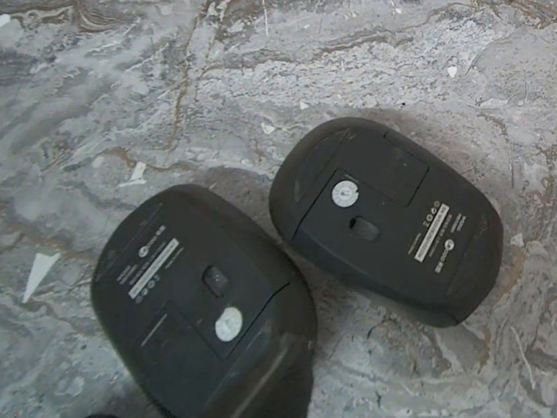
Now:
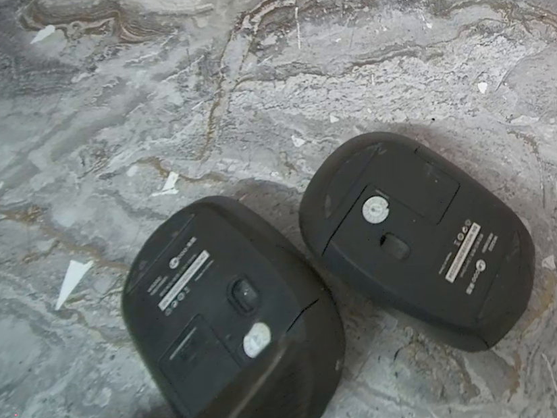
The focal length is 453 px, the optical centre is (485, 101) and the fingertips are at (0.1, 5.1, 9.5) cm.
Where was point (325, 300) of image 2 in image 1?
[296, 283]
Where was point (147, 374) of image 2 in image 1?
[120, 362]
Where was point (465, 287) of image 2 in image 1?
[434, 266]
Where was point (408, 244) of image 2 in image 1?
[378, 226]
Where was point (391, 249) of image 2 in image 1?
[362, 231]
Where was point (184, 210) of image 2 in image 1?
[153, 199]
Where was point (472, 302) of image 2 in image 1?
[441, 280]
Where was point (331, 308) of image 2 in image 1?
[302, 291]
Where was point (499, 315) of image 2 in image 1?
[467, 291]
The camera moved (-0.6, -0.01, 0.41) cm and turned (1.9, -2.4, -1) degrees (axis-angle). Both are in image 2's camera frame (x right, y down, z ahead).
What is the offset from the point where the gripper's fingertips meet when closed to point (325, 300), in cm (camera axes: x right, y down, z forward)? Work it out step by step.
Match in image 1: (296, 283)
Lens distortion: small, but non-square pixels can throw off triangulation
Depth by eye ≈ 17.0 cm
Right of the camera ≈ -6.0 cm
Down from the camera ≈ 7.0 cm
Offset = (right, down, depth) − fingertips = (-6.0, 7.0, 17.0) − (0.1, 5.1, 9.5) = (-6.1, 1.9, 7.5) cm
Between the fingers? no
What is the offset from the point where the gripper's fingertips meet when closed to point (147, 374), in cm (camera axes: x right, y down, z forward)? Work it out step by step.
Match in image 1: (120, 362)
Lens distortion: small
Without the rotation = (120, 362) rotated by (-1.9, 2.4, 1) degrees = (139, 367)
Shift in x = 139 − 147 = -8 px, too small to triangulate
Depth by eye ≈ 18.5 cm
Right of the camera ≈ -13.8 cm
Down from the camera ≈ 10.4 cm
Offset = (right, down, depth) − fingertips = (-13.8, 10.4, 18.5) − (0.1, 5.1, 9.5) = (-13.9, 5.3, 9.0) cm
Between the fingers? no
